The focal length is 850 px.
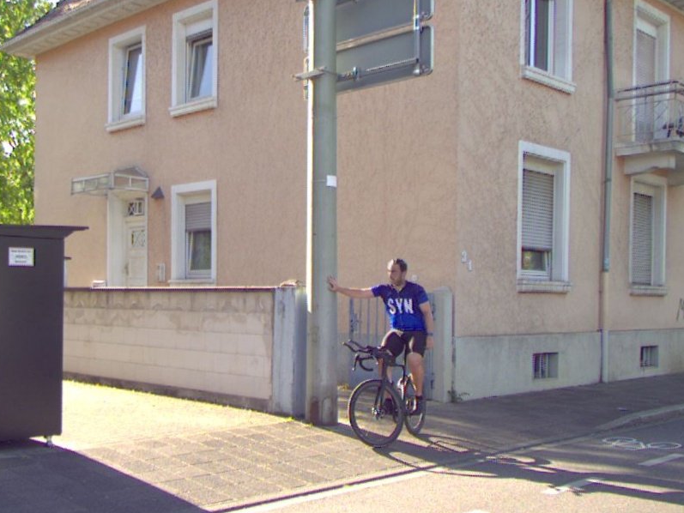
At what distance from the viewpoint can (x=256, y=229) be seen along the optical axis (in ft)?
50.0

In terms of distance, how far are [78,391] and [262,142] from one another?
19.3 ft

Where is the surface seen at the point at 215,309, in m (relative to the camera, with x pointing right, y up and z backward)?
(-1.61, -0.64, -10.78)

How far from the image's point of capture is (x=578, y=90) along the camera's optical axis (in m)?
15.5

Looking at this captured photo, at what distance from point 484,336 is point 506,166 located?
255 centimetres

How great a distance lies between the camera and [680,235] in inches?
747

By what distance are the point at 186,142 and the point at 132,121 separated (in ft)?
5.81

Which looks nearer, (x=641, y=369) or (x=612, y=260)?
(x=612, y=260)

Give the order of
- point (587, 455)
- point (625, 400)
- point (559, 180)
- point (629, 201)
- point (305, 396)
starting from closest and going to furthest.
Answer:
point (587, 455)
point (305, 396)
point (625, 400)
point (559, 180)
point (629, 201)

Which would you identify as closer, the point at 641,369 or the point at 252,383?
the point at 252,383

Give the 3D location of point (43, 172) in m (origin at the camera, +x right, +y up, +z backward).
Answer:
(-7.21, 1.98, -19.81)

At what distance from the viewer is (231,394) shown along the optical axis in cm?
1057

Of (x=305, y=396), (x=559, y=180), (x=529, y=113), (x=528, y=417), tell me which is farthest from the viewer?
(x=559, y=180)

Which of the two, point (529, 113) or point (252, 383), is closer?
point (252, 383)

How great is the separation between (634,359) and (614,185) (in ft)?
10.7

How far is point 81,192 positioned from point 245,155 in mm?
5335

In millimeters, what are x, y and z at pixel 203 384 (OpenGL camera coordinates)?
(-1797, -1605, -10905)

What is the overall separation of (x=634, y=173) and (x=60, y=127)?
479 inches

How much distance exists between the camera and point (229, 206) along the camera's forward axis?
15658 mm

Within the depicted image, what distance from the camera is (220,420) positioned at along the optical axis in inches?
358

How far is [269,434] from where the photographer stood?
867cm

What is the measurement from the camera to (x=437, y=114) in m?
13.0

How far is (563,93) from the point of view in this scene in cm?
1506
